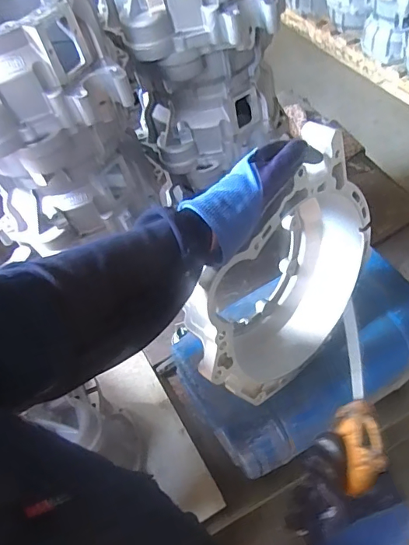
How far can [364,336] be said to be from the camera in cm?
75.7

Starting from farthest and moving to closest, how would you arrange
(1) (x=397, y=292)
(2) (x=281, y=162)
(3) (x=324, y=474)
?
(1) (x=397, y=292) → (2) (x=281, y=162) → (3) (x=324, y=474)

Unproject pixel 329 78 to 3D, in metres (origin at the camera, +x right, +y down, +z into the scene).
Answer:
(0.715, -1.008, 2.609)

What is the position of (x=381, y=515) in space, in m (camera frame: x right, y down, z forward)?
(0.113, 0.154, 0.242)

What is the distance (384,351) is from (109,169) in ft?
2.071

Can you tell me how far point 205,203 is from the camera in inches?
18.22

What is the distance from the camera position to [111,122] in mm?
841

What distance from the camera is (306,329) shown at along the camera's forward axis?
0.763 meters

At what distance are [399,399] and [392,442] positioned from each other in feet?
1.439

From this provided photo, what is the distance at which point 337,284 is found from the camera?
2.410 ft

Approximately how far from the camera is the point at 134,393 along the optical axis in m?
1.021

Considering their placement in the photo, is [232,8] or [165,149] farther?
[165,149]

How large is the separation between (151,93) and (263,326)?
23.43 inches

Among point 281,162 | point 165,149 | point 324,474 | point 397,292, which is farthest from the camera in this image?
point 165,149

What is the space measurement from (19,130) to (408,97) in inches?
77.27

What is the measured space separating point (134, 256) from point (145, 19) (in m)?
0.607

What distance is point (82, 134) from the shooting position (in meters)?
0.834

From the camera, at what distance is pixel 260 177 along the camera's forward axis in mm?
482

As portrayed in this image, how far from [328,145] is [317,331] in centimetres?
32.4

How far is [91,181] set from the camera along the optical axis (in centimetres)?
93.4

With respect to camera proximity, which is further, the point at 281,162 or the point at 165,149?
the point at 165,149

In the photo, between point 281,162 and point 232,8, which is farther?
point 232,8

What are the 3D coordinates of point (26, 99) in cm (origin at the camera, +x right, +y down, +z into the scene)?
(-25.8, -24.3, 77.2)
